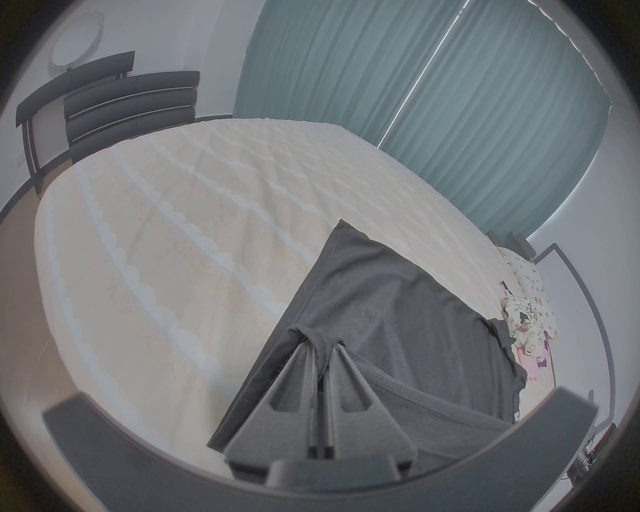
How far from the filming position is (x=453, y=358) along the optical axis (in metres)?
0.180

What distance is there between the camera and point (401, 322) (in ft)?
0.624

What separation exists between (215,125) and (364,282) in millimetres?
523

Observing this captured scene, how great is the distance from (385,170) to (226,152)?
0.598 meters

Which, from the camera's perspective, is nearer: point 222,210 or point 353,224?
point 222,210

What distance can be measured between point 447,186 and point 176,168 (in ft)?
5.673

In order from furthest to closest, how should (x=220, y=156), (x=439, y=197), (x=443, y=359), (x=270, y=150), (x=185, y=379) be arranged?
(x=439, y=197) → (x=270, y=150) → (x=220, y=156) → (x=443, y=359) → (x=185, y=379)

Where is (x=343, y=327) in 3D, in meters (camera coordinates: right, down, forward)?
(0.023, 0.066, 0.155)

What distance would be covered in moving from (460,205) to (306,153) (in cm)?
156.0

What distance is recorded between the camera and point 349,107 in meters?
1.169

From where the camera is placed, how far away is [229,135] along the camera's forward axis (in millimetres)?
341

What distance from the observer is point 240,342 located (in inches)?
4.85

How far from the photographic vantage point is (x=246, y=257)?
172 mm

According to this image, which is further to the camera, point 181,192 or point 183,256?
point 181,192

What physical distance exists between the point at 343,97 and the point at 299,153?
4.311 feet

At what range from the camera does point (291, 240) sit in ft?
0.693

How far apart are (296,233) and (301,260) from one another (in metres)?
0.041

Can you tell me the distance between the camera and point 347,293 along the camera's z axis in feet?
0.614

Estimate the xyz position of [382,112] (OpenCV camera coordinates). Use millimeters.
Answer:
(511, -1151, 1087)

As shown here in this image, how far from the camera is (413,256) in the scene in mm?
304

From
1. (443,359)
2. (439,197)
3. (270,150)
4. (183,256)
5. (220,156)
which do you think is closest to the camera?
(183,256)

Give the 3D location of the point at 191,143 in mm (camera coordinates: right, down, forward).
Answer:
(-258, -230, 264)

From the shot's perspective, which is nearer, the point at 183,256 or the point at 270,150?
the point at 183,256
